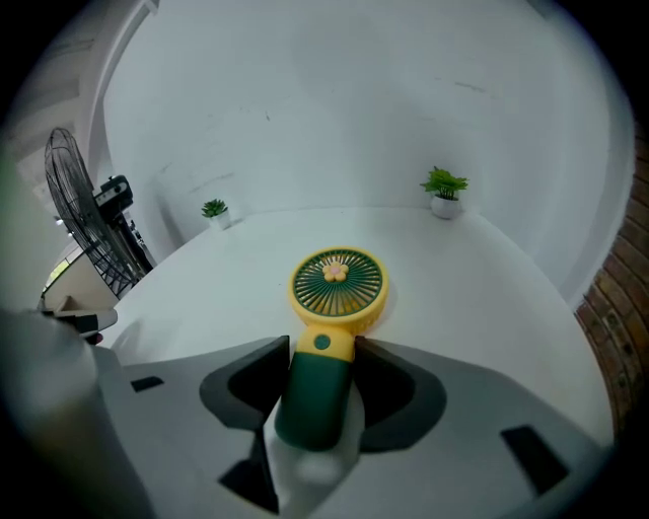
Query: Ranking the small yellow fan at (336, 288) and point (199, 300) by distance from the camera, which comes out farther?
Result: The more distant is point (199, 300).
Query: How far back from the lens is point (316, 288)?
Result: Approximately 10.9 cm.
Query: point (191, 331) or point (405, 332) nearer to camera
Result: It's point (405, 332).
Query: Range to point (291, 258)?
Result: I'd say 21.9 cm.
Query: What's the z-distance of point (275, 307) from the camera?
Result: Looks like 15.2 cm.
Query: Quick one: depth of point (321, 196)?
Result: I'd say 36.6 cm.
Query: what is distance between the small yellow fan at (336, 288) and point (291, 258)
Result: Close to 12.7 cm.
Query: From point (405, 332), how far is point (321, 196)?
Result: Looks like 34.8 cm.
